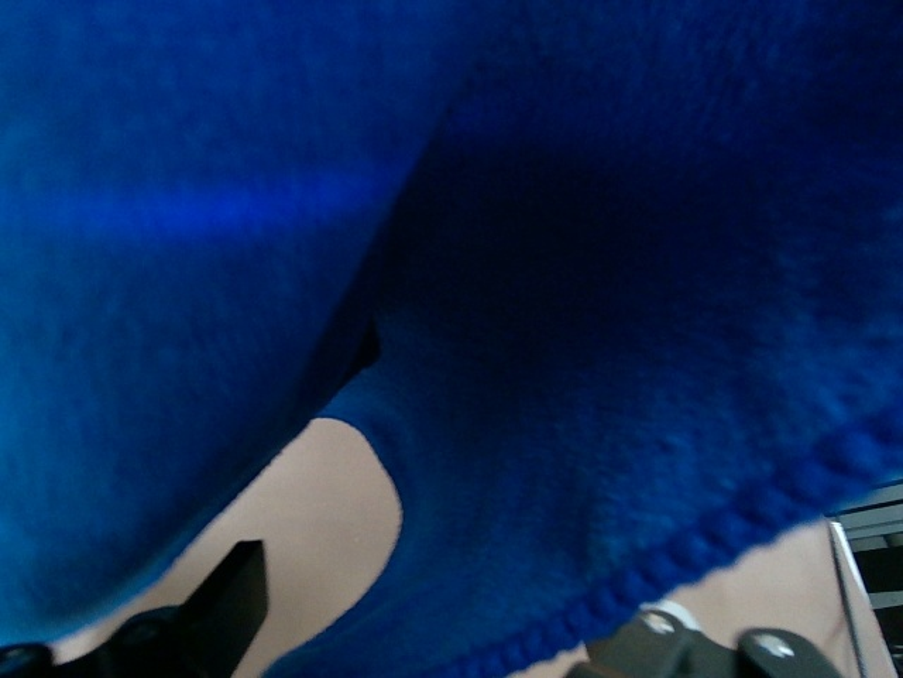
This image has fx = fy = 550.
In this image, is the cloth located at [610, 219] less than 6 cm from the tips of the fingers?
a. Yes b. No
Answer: b. No
